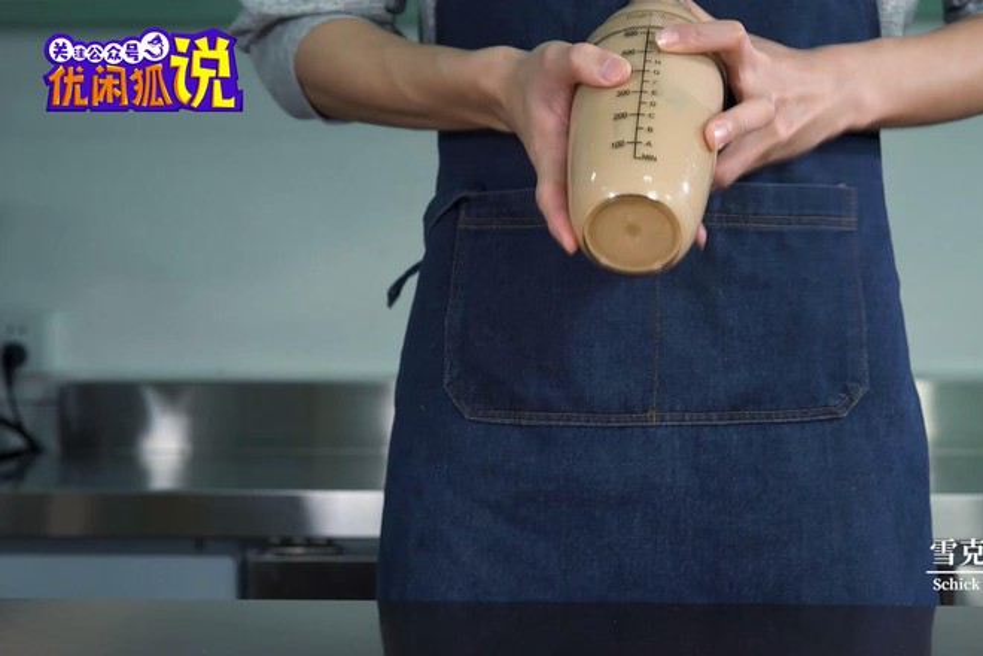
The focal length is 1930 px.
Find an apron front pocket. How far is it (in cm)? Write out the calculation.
Location: (662, 324)
Endpoints: (447, 330), (861, 306)
Apparent span = sqrt((861 - 447)**2 + (330 - 306)**2) = 415 px
Real span ~ 29.5 cm
Depth = focal length * real span / apparent span = 1930 * 29.5 / 415 = 137.2 cm
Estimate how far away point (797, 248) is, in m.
1.388
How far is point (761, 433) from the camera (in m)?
1.355
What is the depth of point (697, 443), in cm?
135.1
